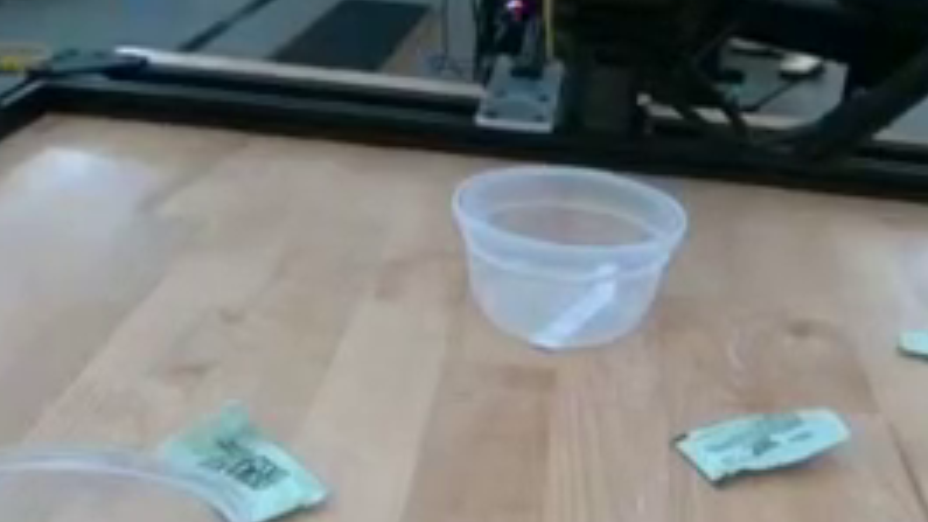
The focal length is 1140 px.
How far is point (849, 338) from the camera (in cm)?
55.4
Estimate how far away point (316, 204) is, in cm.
63.8
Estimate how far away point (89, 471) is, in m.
0.394
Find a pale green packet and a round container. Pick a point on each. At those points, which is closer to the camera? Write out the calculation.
Pale green packet: pixel (754, 443), depth ≈ 45.1 cm
Round container: pixel (583, 282), depth ≈ 50.1 cm
Compare the depths: 45.1 < 50.1
Closer to the camera: pale green packet
